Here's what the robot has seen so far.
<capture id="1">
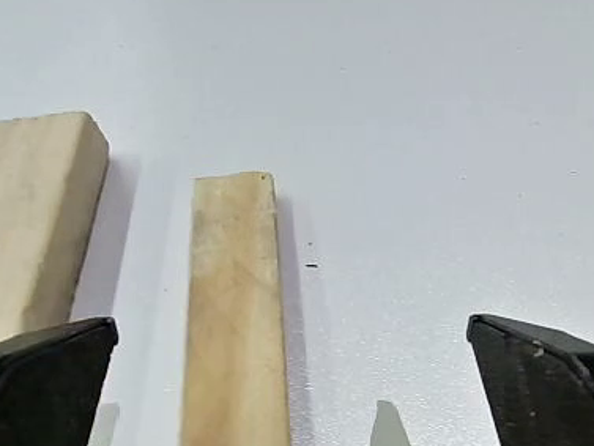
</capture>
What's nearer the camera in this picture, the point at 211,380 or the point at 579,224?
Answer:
point at 211,380
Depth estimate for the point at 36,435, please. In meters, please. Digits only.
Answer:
0.067
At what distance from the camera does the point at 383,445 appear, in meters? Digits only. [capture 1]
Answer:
0.114
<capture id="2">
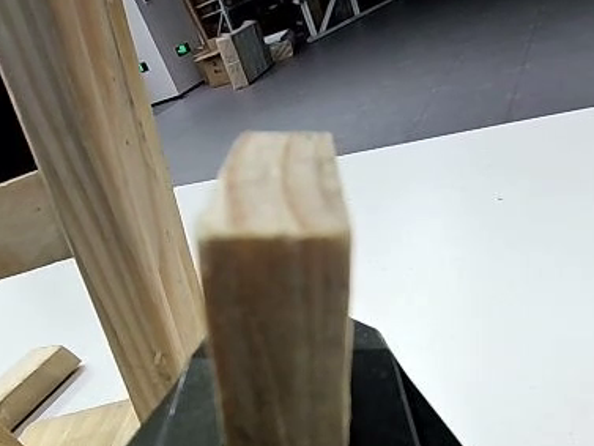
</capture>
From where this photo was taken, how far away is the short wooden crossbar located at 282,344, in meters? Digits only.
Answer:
0.053
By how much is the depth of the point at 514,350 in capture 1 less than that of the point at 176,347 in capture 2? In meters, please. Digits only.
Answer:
0.047
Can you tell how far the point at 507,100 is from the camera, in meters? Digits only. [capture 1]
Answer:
0.199
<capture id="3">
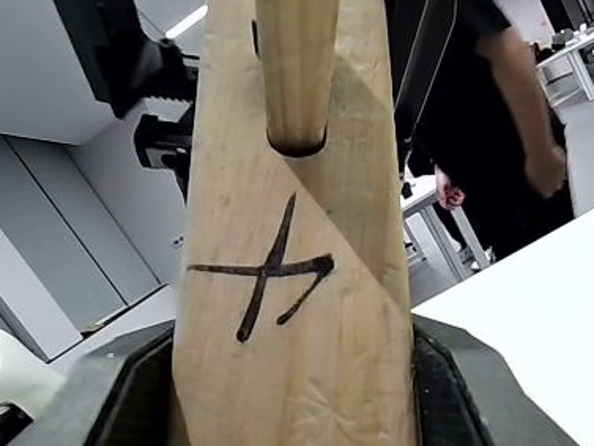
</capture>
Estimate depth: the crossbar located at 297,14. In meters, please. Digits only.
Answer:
0.075
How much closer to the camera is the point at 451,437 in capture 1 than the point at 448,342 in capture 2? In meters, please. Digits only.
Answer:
0.099
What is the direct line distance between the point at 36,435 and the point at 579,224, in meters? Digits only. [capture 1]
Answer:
0.164
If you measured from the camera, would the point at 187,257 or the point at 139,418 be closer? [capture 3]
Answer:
point at 139,418
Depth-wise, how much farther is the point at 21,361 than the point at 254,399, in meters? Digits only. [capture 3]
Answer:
0.203
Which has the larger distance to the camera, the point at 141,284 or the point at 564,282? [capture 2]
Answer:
point at 564,282
